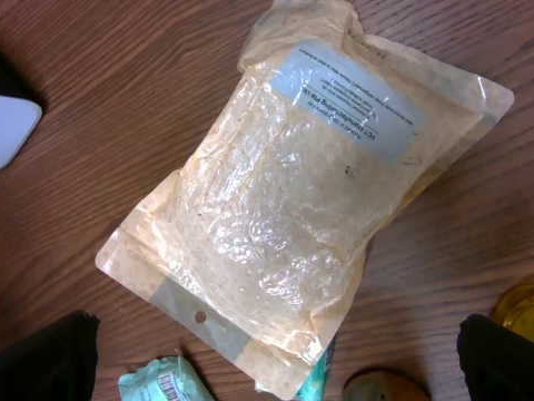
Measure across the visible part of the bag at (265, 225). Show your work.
Real size ≈ 21.3 cm
Edges: (191, 329), (397, 44)
Apparent size = √((397 − 191)² + (329 − 44)²) = 352 px
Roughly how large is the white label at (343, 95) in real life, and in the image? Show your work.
Real size ≈ 7.7 cm
Edges: (286, 59), (413, 138)
Apparent size = √((413 − 286)² + (138 − 59)²) = 150 px
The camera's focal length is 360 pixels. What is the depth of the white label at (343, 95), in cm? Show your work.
Depth = focal length × real size / apparent size = 360 × 7.7 / 150 = 18.5 cm
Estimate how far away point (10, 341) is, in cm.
36.6
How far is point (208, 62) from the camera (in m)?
0.24
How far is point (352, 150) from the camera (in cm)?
19.2
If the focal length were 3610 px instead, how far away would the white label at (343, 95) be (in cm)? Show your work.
Depth = focal length × real size / apparent size = 3610 × 7.7 / 150 = 185.3 cm
